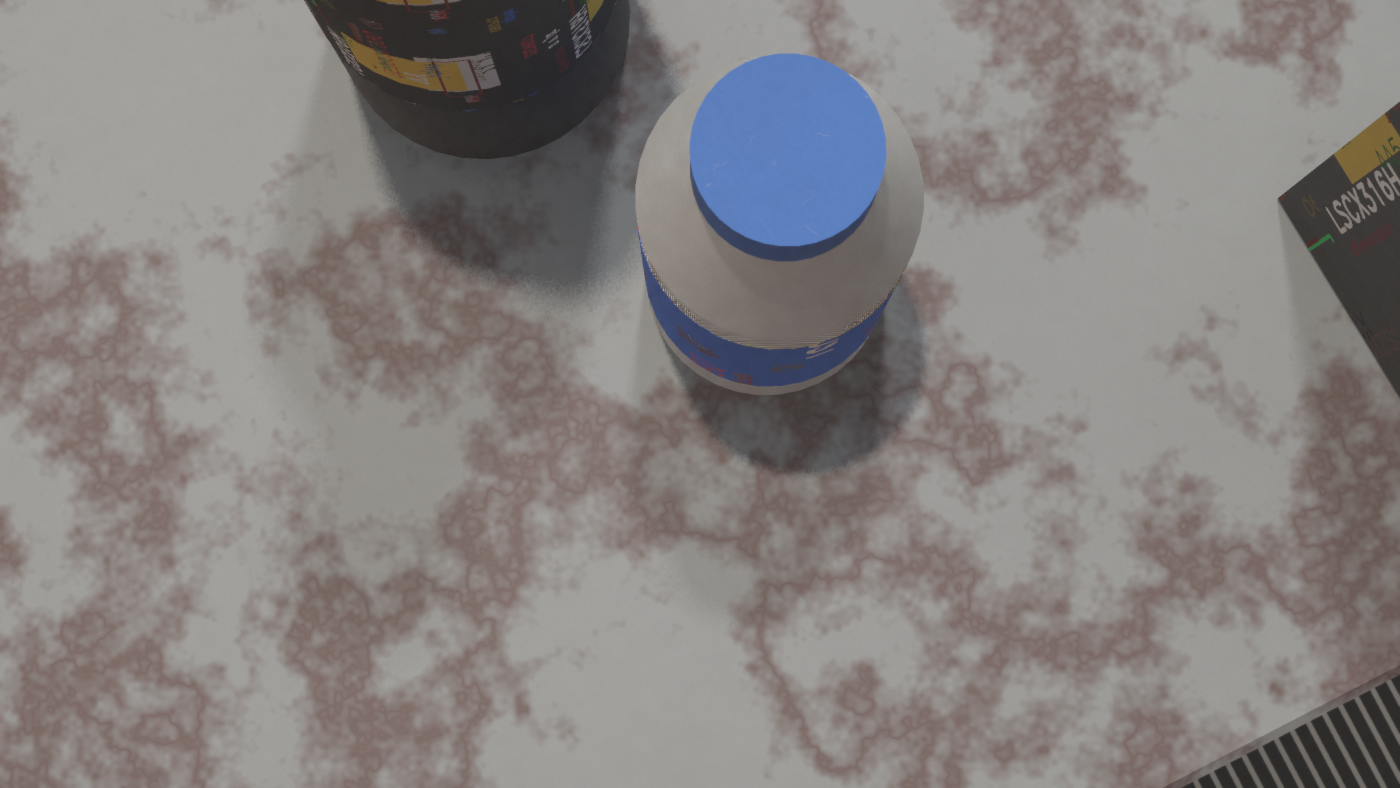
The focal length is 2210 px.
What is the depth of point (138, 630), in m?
0.440
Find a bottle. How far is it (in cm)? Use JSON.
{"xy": [775, 220], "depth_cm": 33.5}
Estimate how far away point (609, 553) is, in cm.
44.2
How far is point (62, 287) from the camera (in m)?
0.448
